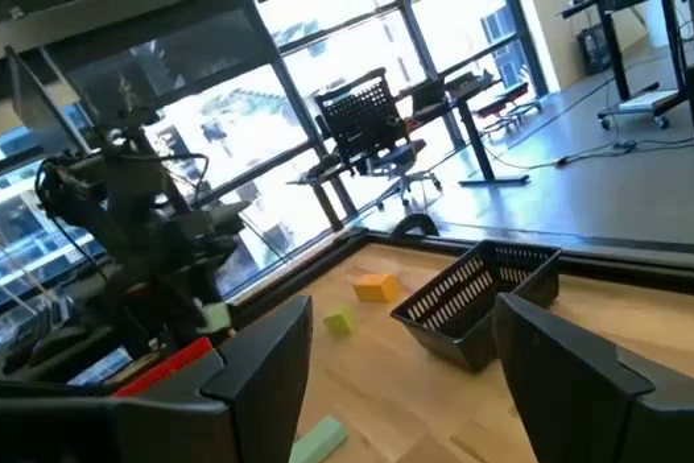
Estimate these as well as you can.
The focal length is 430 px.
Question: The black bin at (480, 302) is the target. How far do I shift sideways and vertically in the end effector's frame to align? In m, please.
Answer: right by 0.12; down by 0.19

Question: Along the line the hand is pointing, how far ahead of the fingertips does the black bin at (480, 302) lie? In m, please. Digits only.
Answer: 0.35

